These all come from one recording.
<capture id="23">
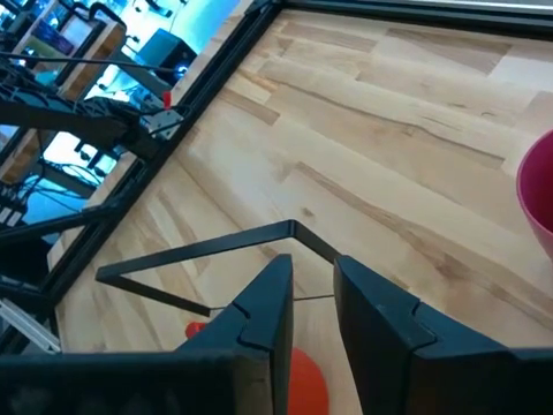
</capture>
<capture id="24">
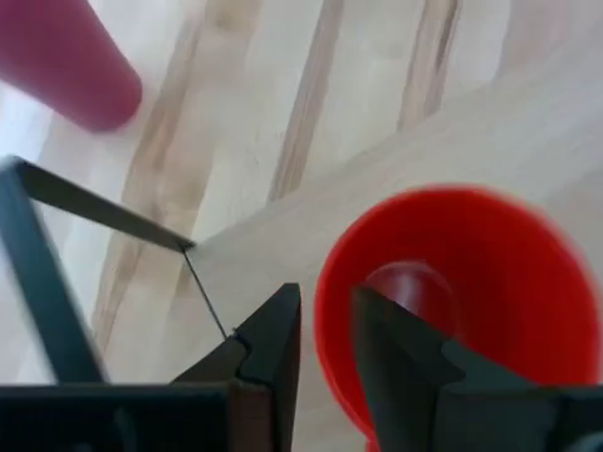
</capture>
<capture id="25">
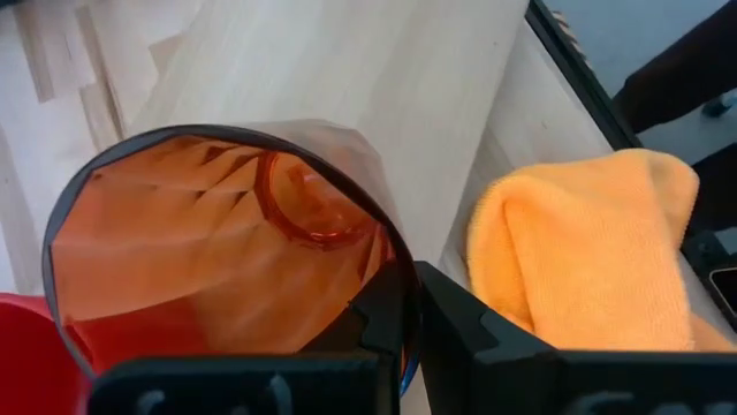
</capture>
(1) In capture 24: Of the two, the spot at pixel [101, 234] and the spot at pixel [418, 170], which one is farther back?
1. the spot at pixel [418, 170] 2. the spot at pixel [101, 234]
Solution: 2.
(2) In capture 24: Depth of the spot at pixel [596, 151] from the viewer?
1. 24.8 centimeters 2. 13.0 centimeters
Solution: 1.
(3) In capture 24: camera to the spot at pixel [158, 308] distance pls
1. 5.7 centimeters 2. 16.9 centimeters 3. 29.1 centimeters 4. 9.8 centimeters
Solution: 3.
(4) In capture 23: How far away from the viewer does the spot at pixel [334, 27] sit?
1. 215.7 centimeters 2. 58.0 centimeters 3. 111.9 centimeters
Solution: 2.
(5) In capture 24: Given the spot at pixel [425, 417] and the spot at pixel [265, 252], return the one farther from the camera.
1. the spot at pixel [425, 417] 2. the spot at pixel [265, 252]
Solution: 2.
